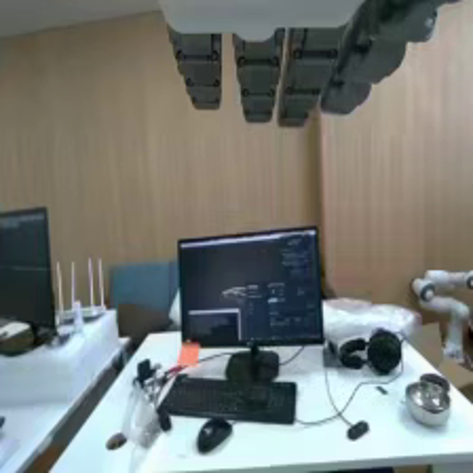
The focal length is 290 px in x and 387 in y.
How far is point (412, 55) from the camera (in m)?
2.604
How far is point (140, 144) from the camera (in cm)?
287.2
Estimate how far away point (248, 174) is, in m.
2.813
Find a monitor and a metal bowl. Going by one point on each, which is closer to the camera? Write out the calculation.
Monitor: at (252, 286), depth ≈ 109.8 cm
Metal bowl: at (427, 400), depth ≈ 80.6 cm
Comparison: 80.6 < 109.8
Closer to the camera: metal bowl
